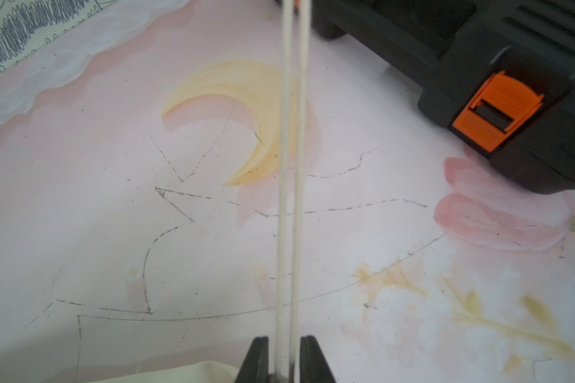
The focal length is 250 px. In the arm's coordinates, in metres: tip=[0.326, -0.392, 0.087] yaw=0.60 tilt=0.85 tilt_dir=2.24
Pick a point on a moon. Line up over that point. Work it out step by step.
Moon: pixel (225, 80)
Where the gripper would land: (295, 335)
Error right in the picture ≈ -0.071 m
Error up in the picture ≈ 0.236 m
Picture right, in the arm's axes = (cos(yaw), sin(yaw)) = (cos(0.60), sin(0.60)) = (0.825, 0.565)
Picture up, in the arm's axes = (-sin(yaw), cos(yaw)) = (-0.565, 0.825)
Move = error right × picture right + error up × picture up = -0.071 × (0.825, 0.565) + 0.236 × (-0.565, 0.825) = (-0.192, 0.155) m
Target = tip + move = (0.326, -0.392) + (-0.192, 0.155) = (0.134, -0.237) m
Length of the move = √((-0.192)² + 0.155²) = 0.247 m
Lined up before the move (within 0.02 m)? 0.247 ≥ 0.02, so no
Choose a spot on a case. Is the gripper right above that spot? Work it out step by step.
Case: pixel (511, 32)
Where the gripper would land: (295, 335)
Error right in the picture ≈ 0.151 m
Error up in the picture ≈ 0.174 m
Picture right, in the arm's axes = (cos(yaw), sin(yaw)) = (cos(0.60), sin(0.60)) = (0.825, 0.565)
Picture up, in the arm's axes = (-sin(yaw), cos(yaw)) = (-0.565, 0.825)
Move = error right × picture right + error up × picture up = 0.151 × (0.825, 0.565) + 0.174 × (-0.565, 0.825) = (0.026, 0.229) m
Target = tip + move = (0.326, -0.392) + (0.026, 0.229) = (0.352, -0.163) m
Length of the move = √(0.026² + 0.229²) = 0.230 m
Lined up (within 0.02 m)? 0.230 ≥ 0.02, so no
